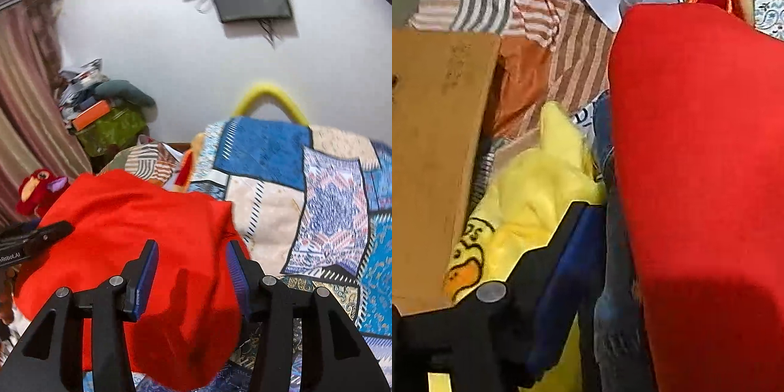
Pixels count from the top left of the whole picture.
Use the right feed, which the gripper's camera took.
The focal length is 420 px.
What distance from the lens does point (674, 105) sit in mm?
122

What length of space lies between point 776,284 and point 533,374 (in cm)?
5.8

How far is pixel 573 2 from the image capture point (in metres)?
0.660

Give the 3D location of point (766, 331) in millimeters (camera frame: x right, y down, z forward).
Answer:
(38, 33, 86)

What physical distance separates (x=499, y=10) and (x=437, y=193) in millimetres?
358

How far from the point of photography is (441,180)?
45.6cm

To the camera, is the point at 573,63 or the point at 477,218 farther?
the point at 573,63

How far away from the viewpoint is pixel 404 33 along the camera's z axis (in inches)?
21.77

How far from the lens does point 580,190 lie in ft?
1.211

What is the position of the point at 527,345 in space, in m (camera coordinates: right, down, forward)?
(-0.013, 0.029, 0.078)

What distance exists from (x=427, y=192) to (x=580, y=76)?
297 millimetres

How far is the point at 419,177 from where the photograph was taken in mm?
455

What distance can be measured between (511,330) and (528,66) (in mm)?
591

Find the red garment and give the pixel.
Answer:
(778, 154)

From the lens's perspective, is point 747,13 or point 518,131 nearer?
point 747,13

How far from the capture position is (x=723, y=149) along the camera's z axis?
0.110m

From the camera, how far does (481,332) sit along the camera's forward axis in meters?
0.076
